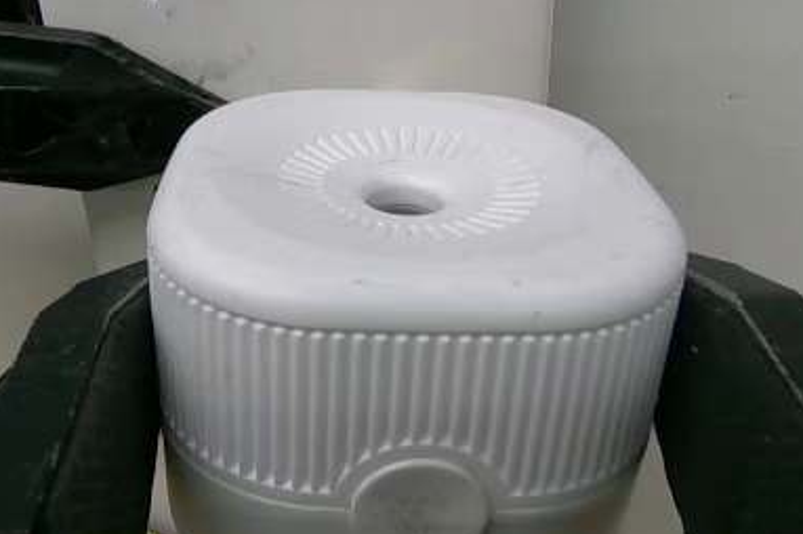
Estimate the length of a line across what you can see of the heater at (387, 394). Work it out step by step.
Real span ≈ 5.0 cm
Edge pixels: (160, 394), (656, 394)
Apparent span = 656 − 160 = 496 px
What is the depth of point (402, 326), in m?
0.07
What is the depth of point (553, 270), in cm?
7.6
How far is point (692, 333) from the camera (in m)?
0.09
